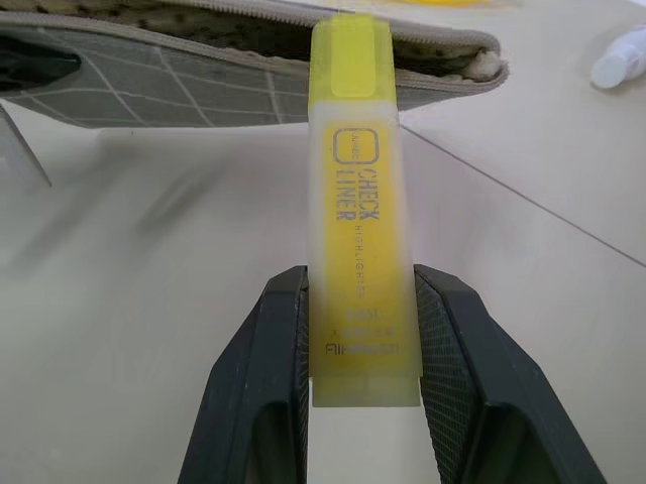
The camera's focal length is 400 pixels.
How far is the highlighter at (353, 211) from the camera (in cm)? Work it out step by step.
Actual span ~ 2.3 cm
Edge pixels: (310, 212), (406, 210)
Span in pixels = sqrt((406 - 310)**2 + (212 - 210)**2) = 96 px
Depth = focal length * actual span / span in pixels = 400 * 2.3 / 96 = 9.6 cm
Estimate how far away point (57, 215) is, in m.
0.22
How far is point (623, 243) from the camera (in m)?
0.24
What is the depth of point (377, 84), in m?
0.11
